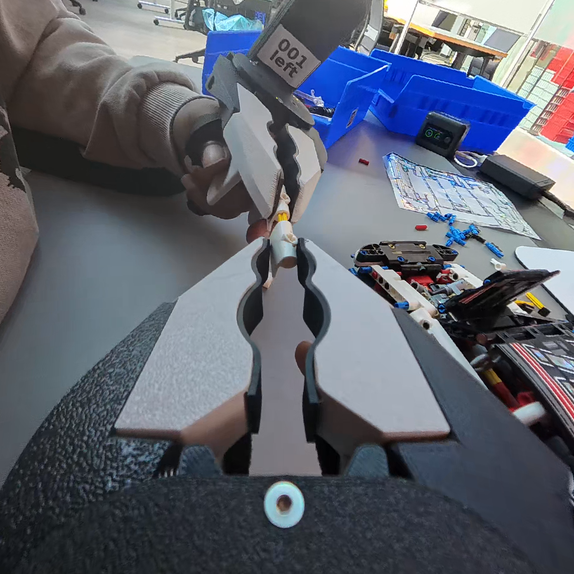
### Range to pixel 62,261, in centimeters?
23.9 centimeters

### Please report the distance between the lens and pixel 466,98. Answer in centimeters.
60.3 centimeters

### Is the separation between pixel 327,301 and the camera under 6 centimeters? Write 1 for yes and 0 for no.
0

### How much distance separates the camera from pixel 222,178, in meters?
0.199 meters

